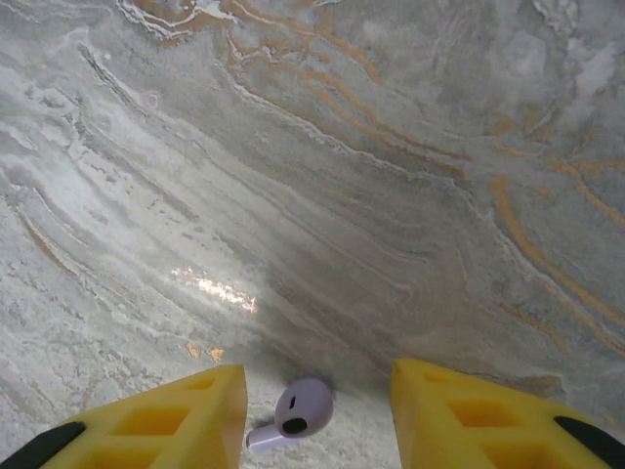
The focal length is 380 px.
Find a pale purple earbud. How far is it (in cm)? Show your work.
Pixel: (298, 410)
Edges: (275, 406), (311, 435)
Span in pixels = √((311 - 275)² + (435 - 406)²) = 46 px
Actual span ≈ 1.2 cm
Distance = focal length · actual span / span in pixels = 380 · 1.2 / 46 = 9.9 cm
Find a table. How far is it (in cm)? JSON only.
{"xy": [391, 147], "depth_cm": 8.7}
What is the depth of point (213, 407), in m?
0.069
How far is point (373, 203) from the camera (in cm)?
9.1
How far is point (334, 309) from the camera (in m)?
0.098
